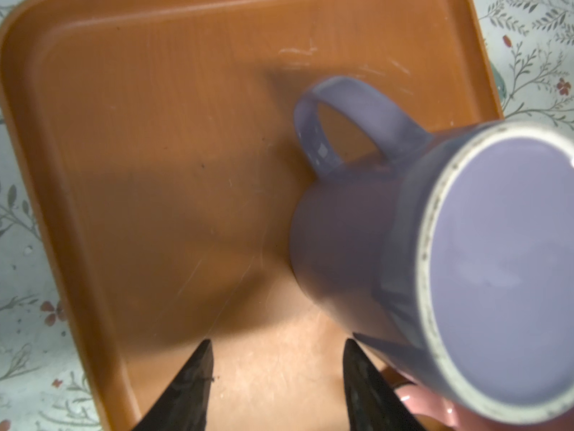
dist the purple mug at [454, 261] to the point at [97, 135]? Use centimetres.
15.4 cm

Does the point at [92, 296] lie farther from the camera than the purple mug at [454, 261]?
yes

How far apart, point to point, are the point at [57, 168] and the point at [257, 133]? Use centimetres.
9.8 cm

